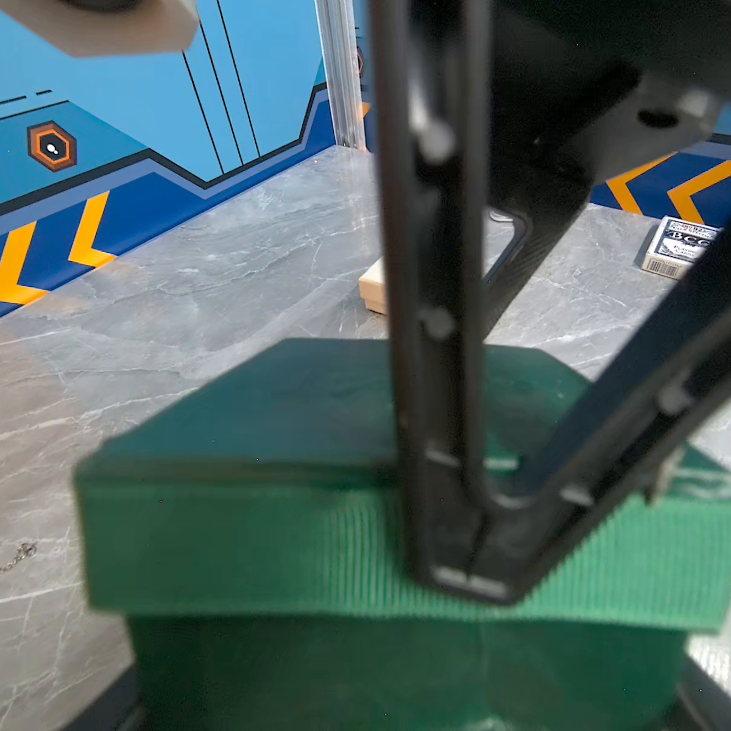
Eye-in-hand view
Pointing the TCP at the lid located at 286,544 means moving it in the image up.
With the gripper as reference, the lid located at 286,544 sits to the left.
